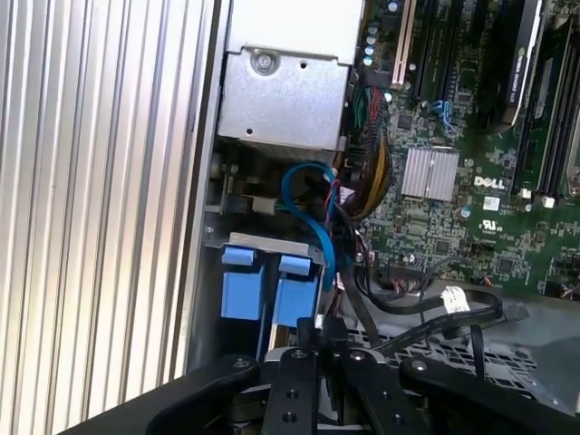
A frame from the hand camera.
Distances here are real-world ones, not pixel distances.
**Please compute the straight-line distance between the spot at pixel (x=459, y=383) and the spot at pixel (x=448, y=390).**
0.4 centimeters

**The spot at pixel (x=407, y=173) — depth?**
31.0 centimeters

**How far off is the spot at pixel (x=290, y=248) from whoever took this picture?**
19.7 centimeters

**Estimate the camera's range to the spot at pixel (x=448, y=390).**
9.3 centimeters

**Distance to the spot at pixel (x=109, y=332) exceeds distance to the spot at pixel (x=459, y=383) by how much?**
28.4 centimeters

